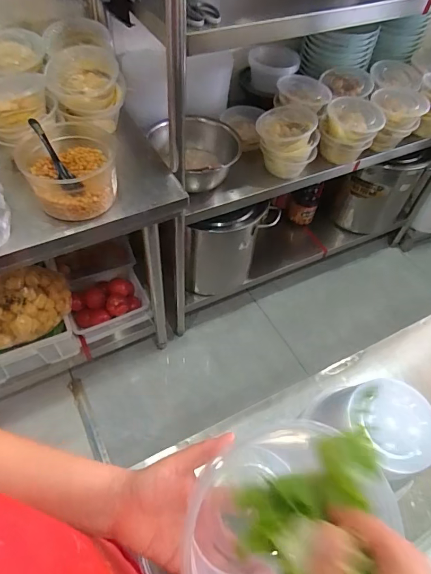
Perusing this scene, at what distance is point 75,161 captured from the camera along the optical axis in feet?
2.864

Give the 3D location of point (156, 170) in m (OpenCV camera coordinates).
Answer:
(-0.141, -0.278, 0.956)

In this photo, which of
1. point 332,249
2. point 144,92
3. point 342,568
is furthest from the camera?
point 332,249

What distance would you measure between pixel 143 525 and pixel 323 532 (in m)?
0.194

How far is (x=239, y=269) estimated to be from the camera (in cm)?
147.2

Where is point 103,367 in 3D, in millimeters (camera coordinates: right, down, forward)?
(-434, 313, 1518)

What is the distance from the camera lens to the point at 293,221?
1754mm

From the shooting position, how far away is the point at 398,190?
1666mm

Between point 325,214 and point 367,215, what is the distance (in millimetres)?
207

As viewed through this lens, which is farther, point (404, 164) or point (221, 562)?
point (404, 164)

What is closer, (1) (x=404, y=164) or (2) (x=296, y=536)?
(2) (x=296, y=536)

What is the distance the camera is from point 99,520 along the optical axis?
353mm

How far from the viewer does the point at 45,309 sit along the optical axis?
3.855 feet

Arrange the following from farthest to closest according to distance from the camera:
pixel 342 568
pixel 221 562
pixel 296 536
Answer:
1. pixel 221 562
2. pixel 296 536
3. pixel 342 568

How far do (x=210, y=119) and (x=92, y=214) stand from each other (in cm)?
56.3

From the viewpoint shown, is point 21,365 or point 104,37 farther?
point 21,365

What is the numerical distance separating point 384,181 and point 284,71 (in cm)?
58.9

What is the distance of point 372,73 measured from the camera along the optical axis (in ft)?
4.654

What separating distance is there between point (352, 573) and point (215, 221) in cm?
107.7

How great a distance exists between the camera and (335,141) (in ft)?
4.147

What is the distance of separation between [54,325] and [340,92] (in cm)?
121.1

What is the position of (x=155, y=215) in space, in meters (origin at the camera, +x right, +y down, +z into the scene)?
(-0.139, -0.165, 0.923)

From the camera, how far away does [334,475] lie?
249mm
